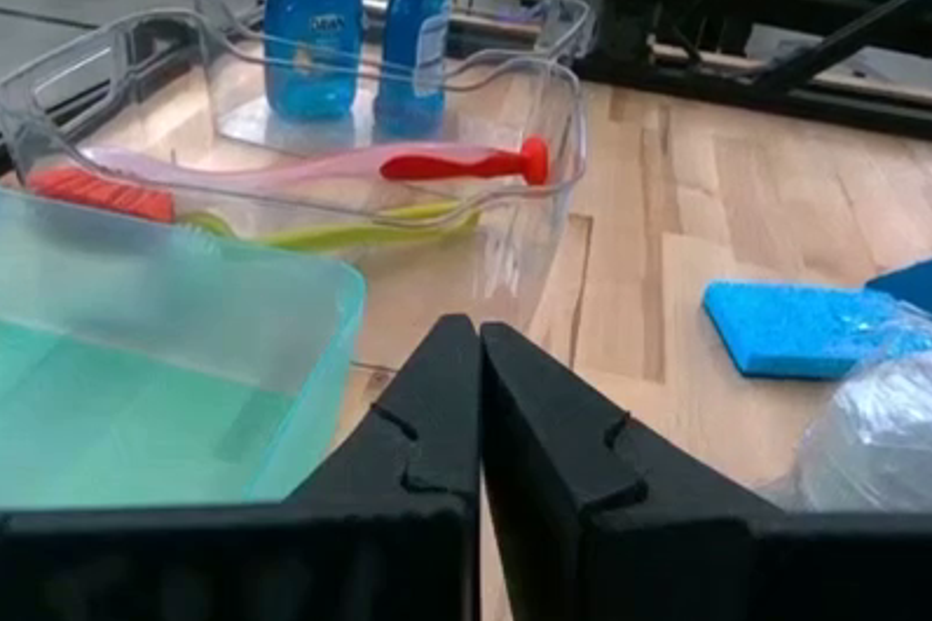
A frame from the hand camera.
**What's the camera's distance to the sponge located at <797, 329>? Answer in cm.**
I'd estimate 38.8 centimeters.

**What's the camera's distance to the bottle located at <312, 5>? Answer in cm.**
I'd estimate 54.6 centimeters.

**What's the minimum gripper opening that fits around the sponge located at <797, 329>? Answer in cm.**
That'd be about 8.0 centimeters.

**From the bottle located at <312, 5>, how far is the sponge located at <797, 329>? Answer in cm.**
37.7 centimeters or so.

